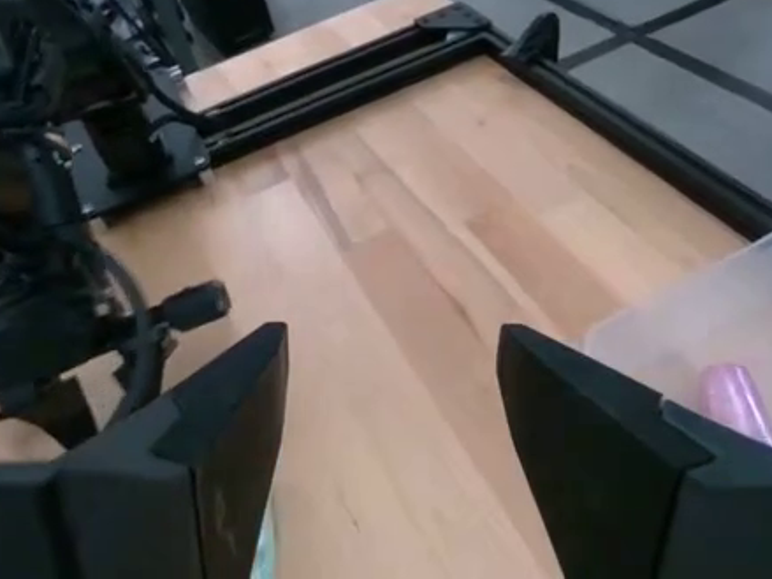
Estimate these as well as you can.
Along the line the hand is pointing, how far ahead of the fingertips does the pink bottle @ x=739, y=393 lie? ~17.3 cm
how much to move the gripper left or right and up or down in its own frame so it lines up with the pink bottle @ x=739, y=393 21.0 cm to the right; 12.2 cm down
